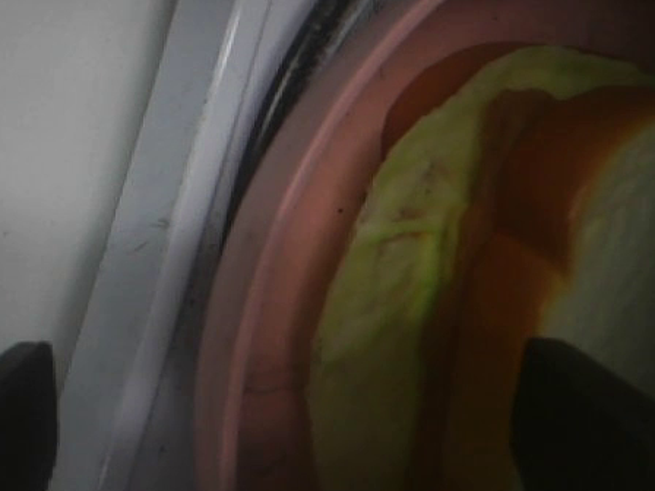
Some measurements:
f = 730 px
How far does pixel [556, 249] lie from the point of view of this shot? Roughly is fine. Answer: 0.16 metres
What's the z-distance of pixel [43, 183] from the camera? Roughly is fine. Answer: 0.18 metres
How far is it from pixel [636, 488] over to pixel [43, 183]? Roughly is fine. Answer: 0.15 metres
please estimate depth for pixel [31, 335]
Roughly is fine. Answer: 0.19 metres
